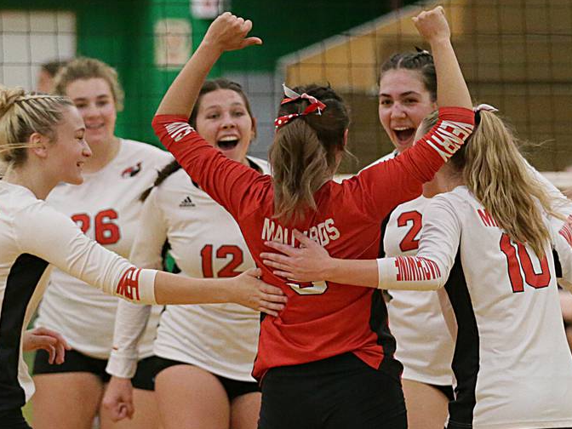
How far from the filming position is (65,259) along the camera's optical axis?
252 inches

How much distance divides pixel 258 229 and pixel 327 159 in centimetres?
29

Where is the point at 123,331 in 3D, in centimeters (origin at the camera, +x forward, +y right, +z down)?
(808, -62, 45)

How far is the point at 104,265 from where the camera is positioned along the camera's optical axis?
6432mm

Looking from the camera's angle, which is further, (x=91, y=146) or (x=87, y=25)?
(x=87, y=25)

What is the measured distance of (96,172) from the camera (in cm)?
929

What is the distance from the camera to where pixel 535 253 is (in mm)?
6193

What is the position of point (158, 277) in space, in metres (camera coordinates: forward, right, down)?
(6.49, -0.39, 0.19)

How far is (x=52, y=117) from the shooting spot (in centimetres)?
695

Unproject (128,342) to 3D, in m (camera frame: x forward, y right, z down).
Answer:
(8.04, -0.61, 0.49)

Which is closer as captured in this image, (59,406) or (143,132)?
(59,406)

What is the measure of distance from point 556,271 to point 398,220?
42.4 inches

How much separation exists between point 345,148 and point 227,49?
643mm

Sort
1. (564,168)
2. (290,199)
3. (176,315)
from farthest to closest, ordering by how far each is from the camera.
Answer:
1. (564,168)
2. (176,315)
3. (290,199)

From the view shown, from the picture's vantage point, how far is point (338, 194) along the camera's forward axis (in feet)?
19.7

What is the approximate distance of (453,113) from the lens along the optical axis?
614 centimetres

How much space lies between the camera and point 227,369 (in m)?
7.92

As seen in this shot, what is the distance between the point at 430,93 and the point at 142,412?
73.6 inches

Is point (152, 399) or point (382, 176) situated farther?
point (152, 399)

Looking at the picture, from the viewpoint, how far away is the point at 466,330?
20.3 ft

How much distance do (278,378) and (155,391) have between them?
2089mm

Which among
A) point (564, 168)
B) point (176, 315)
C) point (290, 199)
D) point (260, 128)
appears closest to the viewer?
point (290, 199)

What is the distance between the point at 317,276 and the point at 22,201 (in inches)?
46.4
